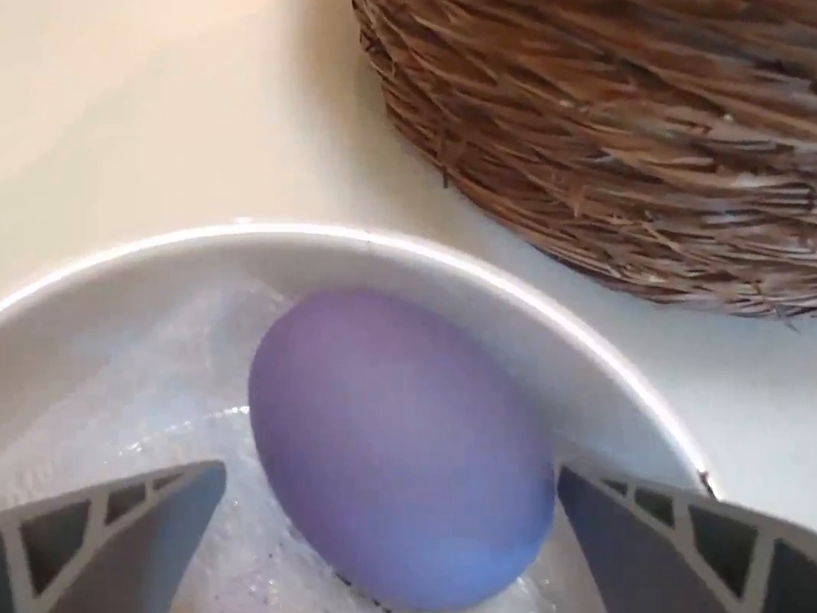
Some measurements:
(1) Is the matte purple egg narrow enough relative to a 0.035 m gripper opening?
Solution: nope
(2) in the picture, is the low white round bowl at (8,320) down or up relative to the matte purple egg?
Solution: up
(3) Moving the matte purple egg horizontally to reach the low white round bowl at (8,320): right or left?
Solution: left
